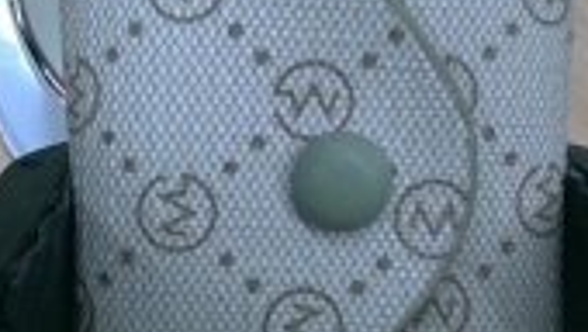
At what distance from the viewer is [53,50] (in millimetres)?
172

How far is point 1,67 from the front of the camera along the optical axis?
227 millimetres

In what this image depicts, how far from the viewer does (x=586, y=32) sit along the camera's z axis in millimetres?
286

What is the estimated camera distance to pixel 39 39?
172 mm
